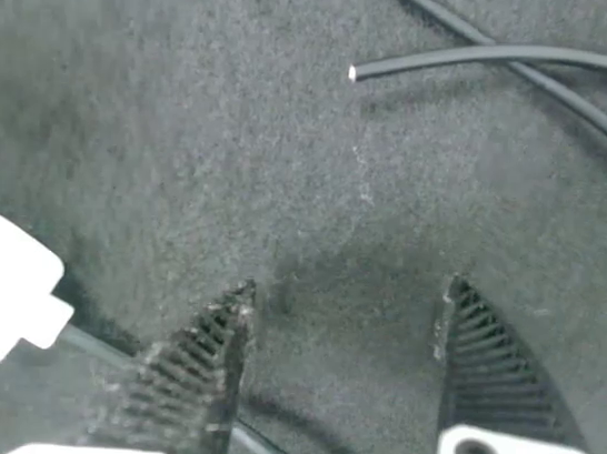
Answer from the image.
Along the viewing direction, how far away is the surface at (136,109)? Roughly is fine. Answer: 12 centimetres
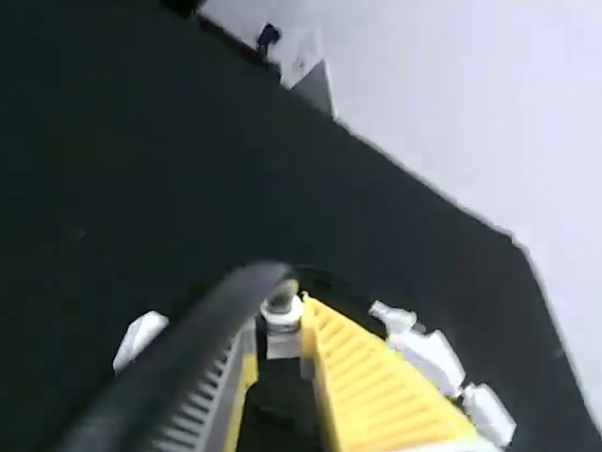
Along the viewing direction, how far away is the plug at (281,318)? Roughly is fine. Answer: 12 centimetres
